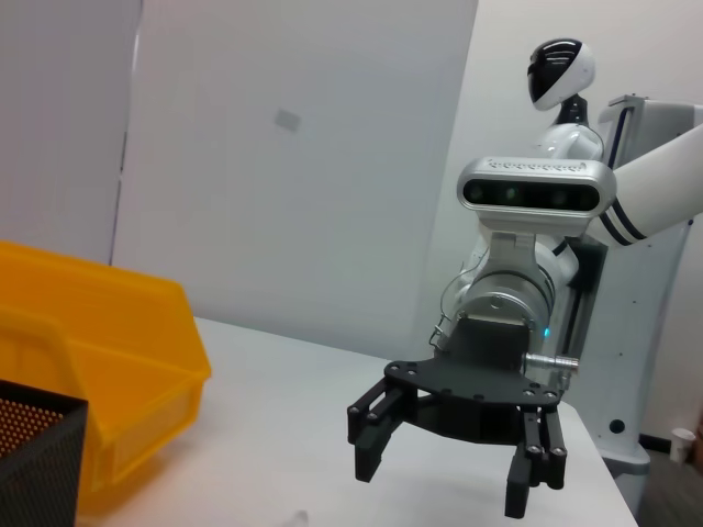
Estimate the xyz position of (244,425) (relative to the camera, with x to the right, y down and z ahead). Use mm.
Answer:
(-84, 134, 565)

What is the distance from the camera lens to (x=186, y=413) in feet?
1.553

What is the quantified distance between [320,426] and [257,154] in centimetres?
39.2

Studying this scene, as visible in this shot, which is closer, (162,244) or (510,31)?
(162,244)

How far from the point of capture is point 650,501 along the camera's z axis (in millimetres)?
2491

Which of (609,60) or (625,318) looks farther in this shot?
(609,60)

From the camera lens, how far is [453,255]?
8.906 feet

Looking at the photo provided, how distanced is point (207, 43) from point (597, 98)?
6.949ft

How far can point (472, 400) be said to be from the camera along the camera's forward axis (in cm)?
35.3

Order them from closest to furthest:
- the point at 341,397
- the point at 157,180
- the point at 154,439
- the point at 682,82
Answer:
the point at 154,439
the point at 341,397
the point at 157,180
the point at 682,82

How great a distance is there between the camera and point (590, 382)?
205.4 centimetres

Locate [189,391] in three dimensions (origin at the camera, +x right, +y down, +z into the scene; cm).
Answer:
(-10.9, 8.8, 47.1)

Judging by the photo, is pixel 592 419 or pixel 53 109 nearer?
pixel 53 109

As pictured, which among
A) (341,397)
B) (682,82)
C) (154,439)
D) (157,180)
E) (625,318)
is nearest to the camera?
(154,439)

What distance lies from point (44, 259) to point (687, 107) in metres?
1.901

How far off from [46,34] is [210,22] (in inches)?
8.82

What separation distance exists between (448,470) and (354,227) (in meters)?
0.376

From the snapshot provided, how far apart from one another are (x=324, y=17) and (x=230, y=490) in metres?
0.576

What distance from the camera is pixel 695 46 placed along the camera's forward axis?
8.257ft

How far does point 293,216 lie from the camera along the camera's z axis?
85.3 cm

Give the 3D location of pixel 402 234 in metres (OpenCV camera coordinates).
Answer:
(0.073, -0.040, 0.843)

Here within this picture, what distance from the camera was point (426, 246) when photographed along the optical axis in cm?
84.1

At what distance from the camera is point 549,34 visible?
2.546 metres
